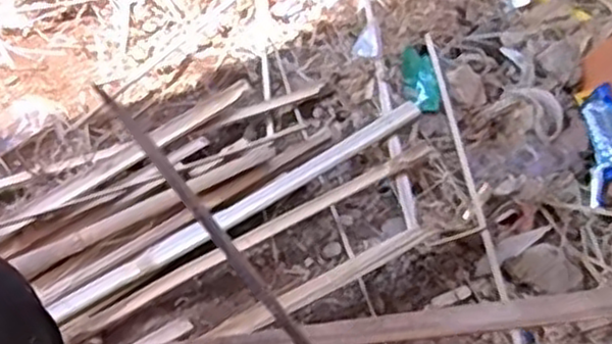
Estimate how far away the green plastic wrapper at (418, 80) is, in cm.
111.6
